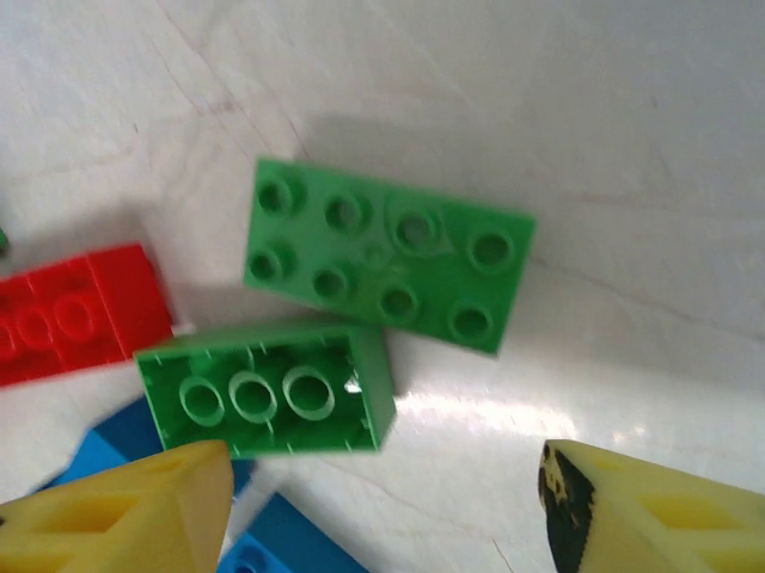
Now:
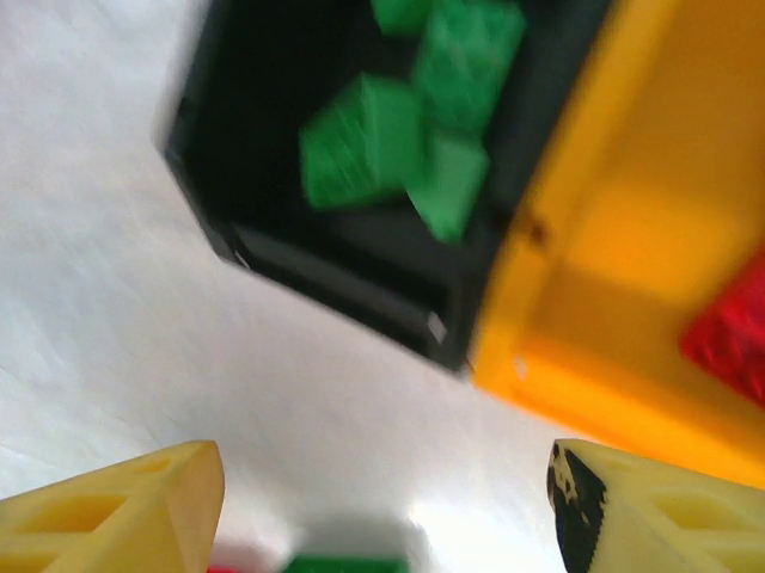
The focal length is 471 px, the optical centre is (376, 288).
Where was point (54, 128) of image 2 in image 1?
out of view
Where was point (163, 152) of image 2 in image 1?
out of view
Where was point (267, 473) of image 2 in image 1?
out of view
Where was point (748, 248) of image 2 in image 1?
out of view
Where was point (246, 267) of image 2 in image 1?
out of view
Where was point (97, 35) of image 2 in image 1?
out of view
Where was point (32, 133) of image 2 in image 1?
out of view
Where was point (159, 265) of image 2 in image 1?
out of view
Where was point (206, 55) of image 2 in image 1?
out of view
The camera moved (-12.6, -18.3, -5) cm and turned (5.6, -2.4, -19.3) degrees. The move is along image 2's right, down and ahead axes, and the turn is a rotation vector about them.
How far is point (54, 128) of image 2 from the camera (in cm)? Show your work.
In image 1: out of view, so can't triangulate
Depth ≈ 28.5 cm
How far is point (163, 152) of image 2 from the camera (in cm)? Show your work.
In image 1: out of view, so can't triangulate
Depth ≈ 15.8 cm
